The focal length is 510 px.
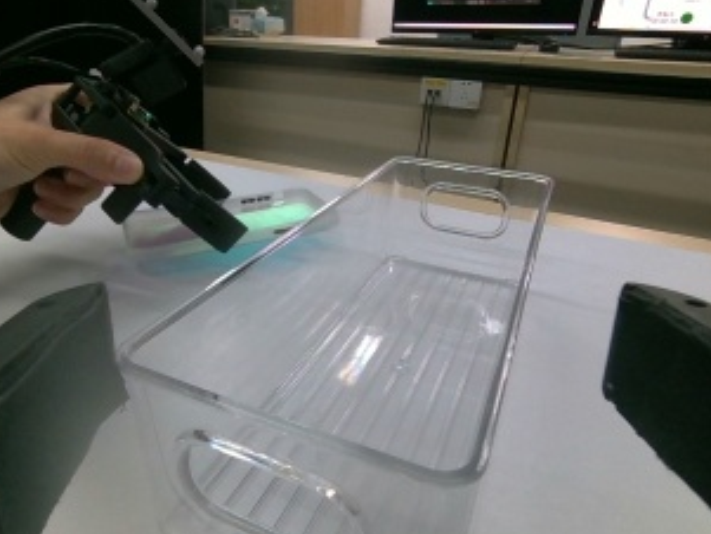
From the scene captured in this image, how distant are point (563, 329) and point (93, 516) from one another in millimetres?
253

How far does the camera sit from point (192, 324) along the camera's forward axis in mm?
163

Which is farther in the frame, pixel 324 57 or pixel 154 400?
pixel 324 57

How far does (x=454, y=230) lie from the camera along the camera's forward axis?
34.7 cm

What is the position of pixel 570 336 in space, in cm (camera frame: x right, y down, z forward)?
(11.9, 3.9, 29.7)

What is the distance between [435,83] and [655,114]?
561 mm

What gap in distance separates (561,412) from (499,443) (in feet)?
0.128

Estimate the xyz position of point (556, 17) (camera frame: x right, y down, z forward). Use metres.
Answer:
(0.604, -0.755, 1.600)

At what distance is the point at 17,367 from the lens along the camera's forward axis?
61mm

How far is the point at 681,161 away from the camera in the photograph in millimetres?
1386

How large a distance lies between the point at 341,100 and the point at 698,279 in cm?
137.2

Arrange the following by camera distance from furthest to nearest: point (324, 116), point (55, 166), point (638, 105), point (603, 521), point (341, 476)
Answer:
point (324, 116)
point (638, 105)
point (55, 166)
point (603, 521)
point (341, 476)

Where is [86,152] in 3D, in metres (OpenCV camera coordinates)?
(-0.147, -0.063, 0.267)

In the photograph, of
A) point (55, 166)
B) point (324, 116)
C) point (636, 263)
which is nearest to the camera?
point (55, 166)

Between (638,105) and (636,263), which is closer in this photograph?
(636,263)

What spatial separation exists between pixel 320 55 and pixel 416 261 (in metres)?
0.998

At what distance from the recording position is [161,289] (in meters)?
0.315

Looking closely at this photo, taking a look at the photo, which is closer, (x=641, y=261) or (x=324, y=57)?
(x=641, y=261)

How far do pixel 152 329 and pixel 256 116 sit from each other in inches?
66.76

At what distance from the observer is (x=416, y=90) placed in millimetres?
1515

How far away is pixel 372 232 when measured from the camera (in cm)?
32.3

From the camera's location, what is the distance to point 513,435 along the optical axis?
0.226 meters

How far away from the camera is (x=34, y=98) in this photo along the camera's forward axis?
290mm
